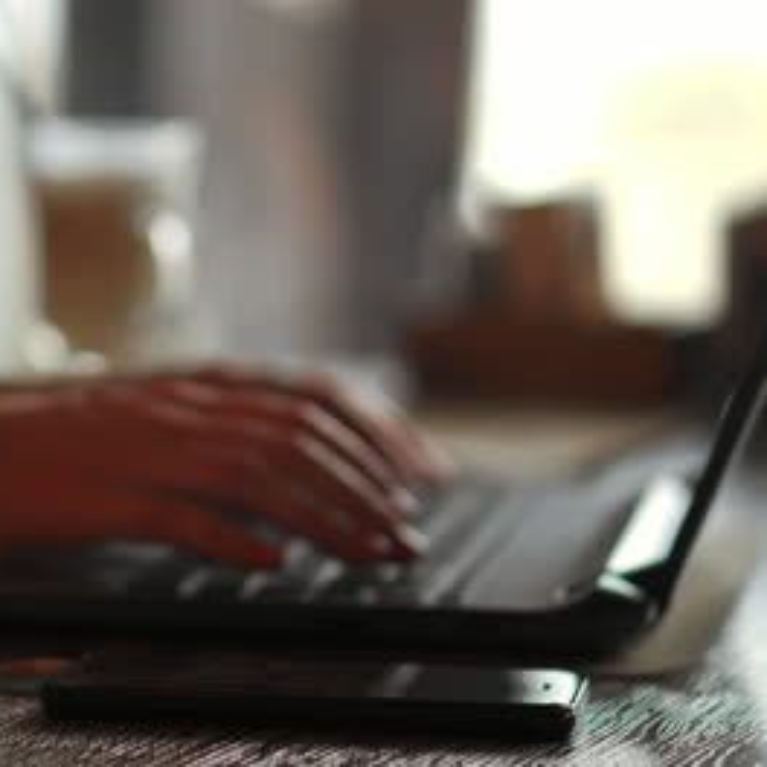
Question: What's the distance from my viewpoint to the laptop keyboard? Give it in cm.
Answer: 76.5 centimeters

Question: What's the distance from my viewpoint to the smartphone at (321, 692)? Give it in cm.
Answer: 65.6 centimeters

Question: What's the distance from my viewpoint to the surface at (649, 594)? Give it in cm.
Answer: 71.8 centimeters

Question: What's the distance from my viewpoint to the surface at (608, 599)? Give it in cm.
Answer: 71.1 centimeters

